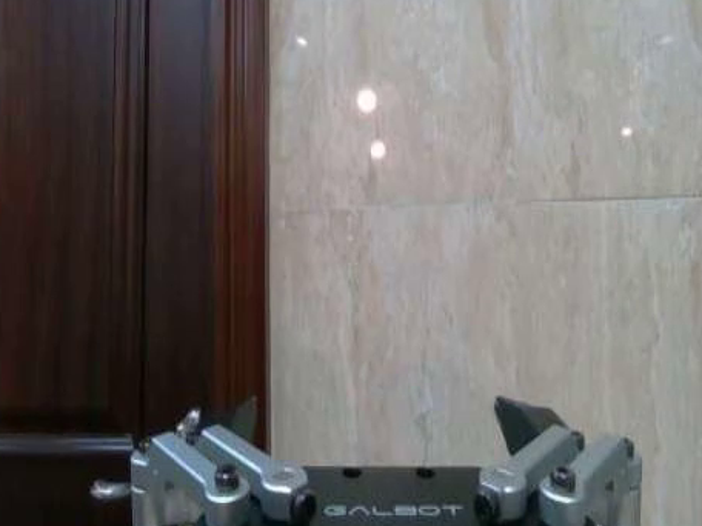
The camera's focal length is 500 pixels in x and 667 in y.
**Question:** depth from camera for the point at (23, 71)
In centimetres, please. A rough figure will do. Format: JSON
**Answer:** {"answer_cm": 65}

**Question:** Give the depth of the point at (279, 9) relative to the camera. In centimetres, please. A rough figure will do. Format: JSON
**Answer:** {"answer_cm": 52}

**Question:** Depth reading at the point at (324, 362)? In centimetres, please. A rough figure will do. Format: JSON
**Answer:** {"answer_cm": 50}

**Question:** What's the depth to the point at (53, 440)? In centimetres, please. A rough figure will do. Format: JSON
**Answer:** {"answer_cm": 62}

